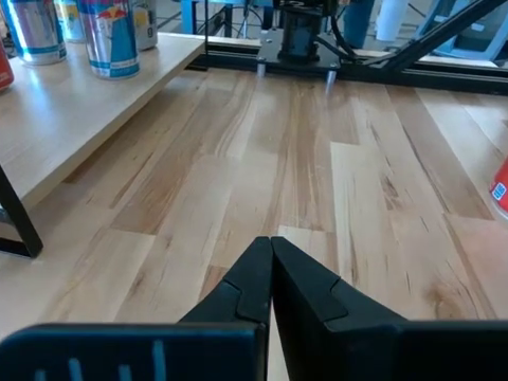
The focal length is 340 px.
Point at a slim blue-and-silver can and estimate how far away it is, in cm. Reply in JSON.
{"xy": [34, 38], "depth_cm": 38.2}
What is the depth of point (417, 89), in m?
0.52
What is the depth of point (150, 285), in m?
0.22
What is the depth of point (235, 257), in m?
0.24
